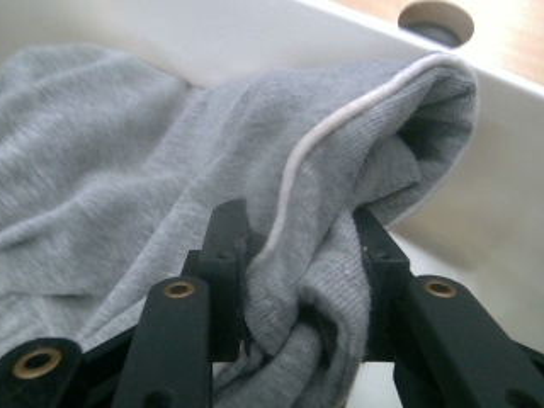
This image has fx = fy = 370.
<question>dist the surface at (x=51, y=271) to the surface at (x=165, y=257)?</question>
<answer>Best guess: 5.4 centimetres.</answer>
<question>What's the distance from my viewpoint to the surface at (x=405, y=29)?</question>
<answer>I'd estimate 27.4 centimetres.</answer>
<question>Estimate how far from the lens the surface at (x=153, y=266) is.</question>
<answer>11.5 centimetres, roughly.</answer>
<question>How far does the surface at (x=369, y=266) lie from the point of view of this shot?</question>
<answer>It's about 7.7 centimetres away.</answer>
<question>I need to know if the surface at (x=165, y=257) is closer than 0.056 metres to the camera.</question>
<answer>no</answer>
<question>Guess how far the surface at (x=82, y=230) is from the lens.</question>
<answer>The surface at (x=82, y=230) sits about 13.8 centimetres away.</answer>
